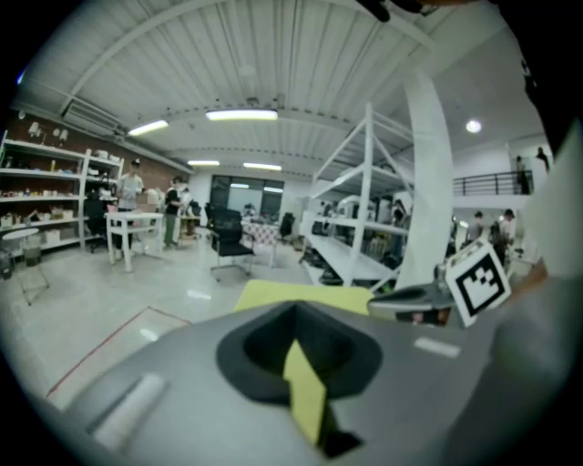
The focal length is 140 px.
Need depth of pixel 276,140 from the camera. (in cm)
302.8
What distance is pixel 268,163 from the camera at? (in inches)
161.6
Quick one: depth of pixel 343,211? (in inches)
49.1
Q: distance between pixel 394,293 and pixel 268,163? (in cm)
467.6
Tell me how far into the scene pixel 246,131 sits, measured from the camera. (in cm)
267.7
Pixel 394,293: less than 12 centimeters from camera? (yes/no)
no
